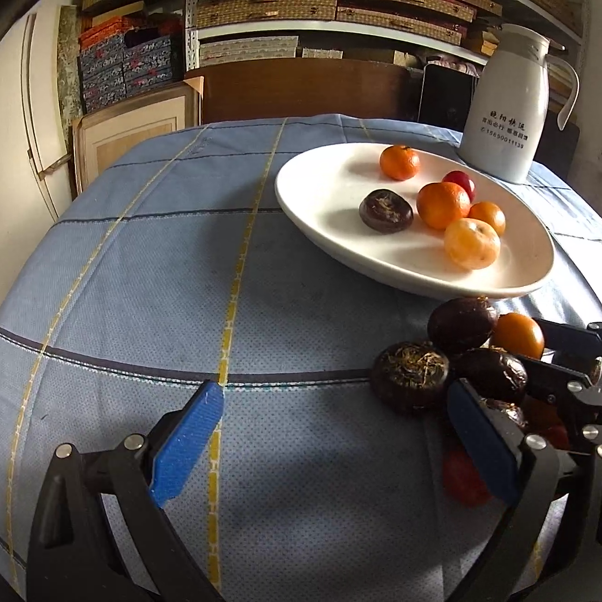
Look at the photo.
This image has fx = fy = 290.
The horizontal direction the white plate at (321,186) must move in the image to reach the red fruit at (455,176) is right.
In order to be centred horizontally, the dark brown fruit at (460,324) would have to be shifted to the left.
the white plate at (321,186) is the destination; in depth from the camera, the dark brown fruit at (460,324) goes farther
